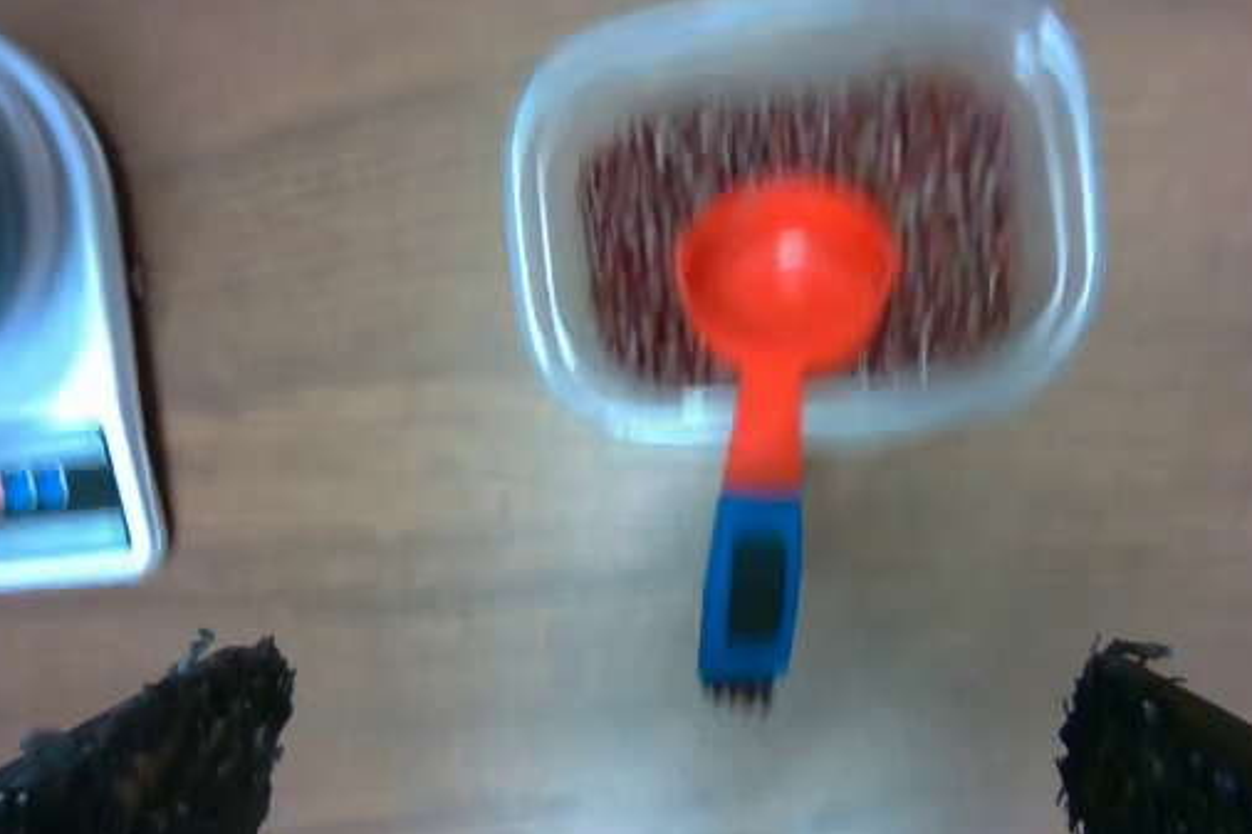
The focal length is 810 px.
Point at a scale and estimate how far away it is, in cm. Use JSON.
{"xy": [30, 498], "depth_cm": 31.5}
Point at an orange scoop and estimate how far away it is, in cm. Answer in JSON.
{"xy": [788, 243], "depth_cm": 25.9}
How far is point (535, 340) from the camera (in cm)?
22.8
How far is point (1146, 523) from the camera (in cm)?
27.8
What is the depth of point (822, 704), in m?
0.296
